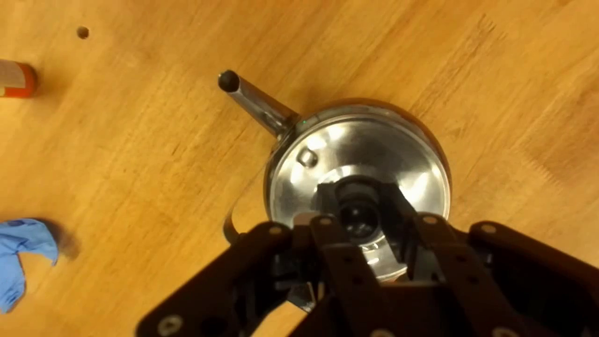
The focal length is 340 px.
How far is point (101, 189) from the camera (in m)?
0.28
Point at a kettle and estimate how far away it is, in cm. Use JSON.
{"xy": [361, 138], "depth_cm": 17.5}
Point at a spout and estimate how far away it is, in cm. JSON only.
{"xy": [246, 94], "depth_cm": 19.0}
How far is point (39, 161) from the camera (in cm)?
28.6
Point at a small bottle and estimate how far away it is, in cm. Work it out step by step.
Position in the image: (17, 74)
Opposite edges: (18, 62), (18, 97)
Span in the image = 97 - 62 = 35 px
Real span ~ 2.6 cm
Distance from the camera = focal length * real span / span in the image = 340 * 2.6 / 35 = 25.3 cm
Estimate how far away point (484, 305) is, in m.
0.08
